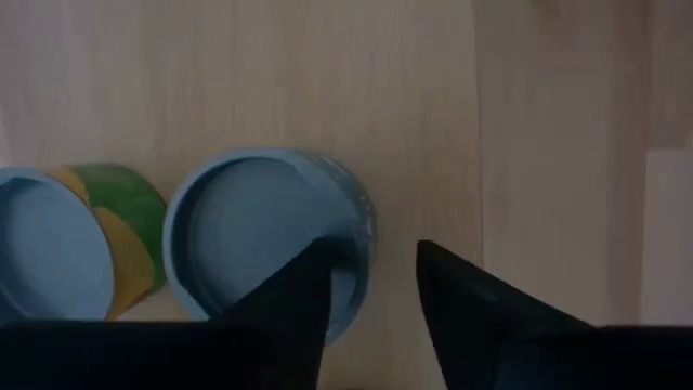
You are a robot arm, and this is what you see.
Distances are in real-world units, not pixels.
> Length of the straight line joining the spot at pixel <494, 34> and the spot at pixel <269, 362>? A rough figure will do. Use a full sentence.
In the real scene, the spot at pixel <494, 34> and the spot at pixel <269, 362> are separated by 16 cm, point to point.
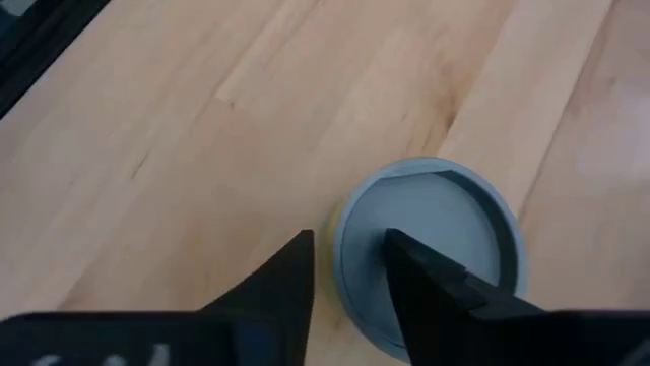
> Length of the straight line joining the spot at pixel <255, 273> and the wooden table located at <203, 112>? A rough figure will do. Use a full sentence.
In the real scene, the spot at pixel <255, 273> and the wooden table located at <203, 112> are separated by 8 cm, point to point.
